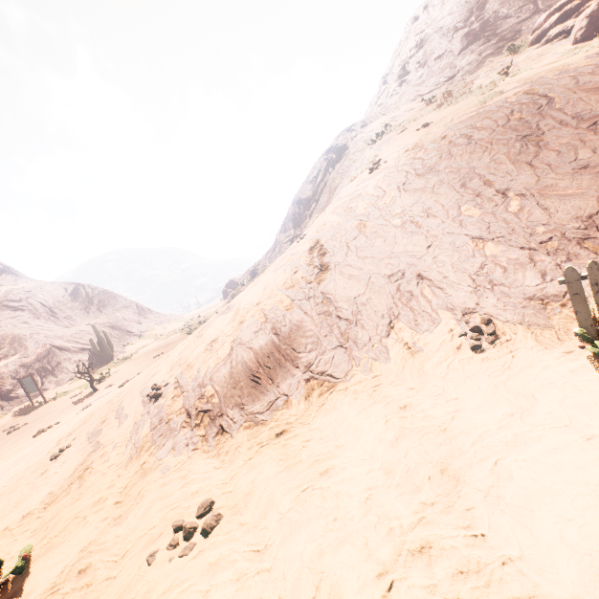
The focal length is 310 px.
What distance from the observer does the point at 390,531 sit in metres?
2.59

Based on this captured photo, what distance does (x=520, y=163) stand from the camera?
22.3 ft

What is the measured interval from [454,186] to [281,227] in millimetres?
26478

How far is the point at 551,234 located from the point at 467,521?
16.8 ft

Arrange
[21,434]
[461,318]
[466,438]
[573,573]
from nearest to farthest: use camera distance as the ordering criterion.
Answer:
[573,573] → [466,438] → [461,318] → [21,434]

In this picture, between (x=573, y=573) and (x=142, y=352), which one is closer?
(x=573, y=573)

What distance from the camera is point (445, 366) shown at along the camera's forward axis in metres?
4.61

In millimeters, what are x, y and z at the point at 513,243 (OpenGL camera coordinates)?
(3924, 1025, -5599)

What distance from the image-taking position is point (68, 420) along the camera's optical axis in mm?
10874

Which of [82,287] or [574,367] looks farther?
[82,287]

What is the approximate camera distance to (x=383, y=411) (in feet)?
14.0

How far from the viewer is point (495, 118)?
8.17m

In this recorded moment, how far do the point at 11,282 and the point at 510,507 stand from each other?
186 feet

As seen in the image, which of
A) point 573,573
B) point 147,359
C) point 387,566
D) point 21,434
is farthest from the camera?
point 147,359

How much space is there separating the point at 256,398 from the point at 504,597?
14.3 feet

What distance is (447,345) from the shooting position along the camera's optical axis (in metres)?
4.92

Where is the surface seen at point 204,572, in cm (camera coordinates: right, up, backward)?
(-92, -266, -298)

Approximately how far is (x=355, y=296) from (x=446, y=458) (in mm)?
3949

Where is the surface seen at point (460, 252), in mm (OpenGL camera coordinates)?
(3202, 939, -6062)

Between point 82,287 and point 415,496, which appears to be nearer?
point 415,496

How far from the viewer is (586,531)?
6.67 ft

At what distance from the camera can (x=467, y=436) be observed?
3.25 meters

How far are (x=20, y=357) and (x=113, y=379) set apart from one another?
48.8ft
